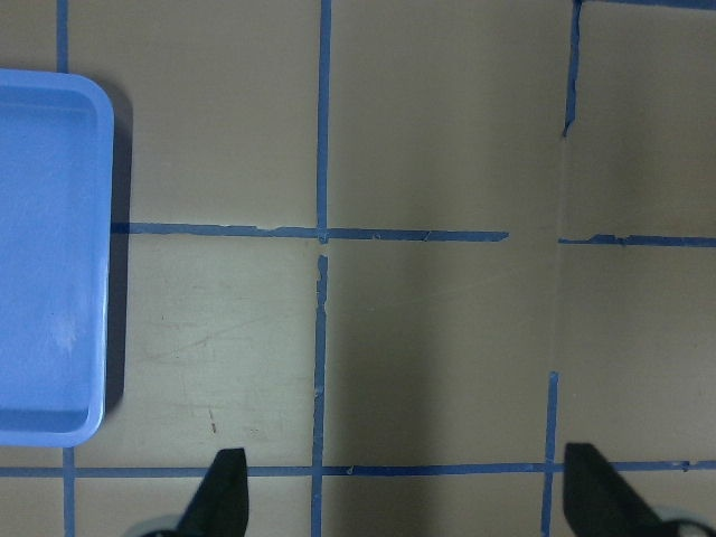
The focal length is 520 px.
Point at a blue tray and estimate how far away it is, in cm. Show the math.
Position in the image: (56, 116)
Endpoints: (56, 74), (56, 445)
Apparent size = 445 − 74 = 371 px
Actual size ≈ 33.0 cm
Depth = focal length × actual size / apparent size = 520 × 33.0 / 371 = 46.3 cm
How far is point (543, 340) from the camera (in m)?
0.529
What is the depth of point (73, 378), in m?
0.491
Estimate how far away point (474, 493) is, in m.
0.537
